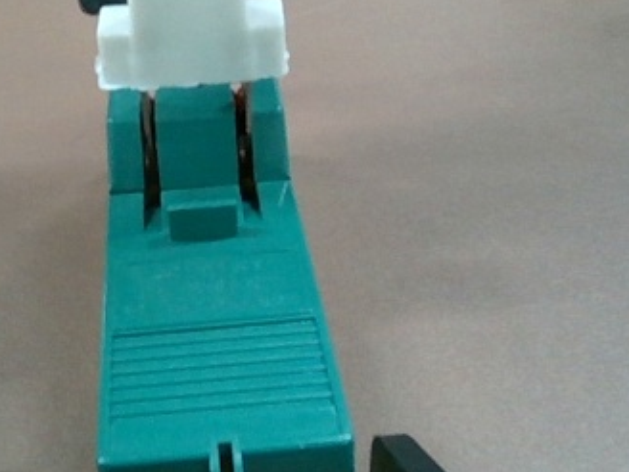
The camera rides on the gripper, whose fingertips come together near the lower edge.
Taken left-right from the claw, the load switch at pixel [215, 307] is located 11 millimetres right.
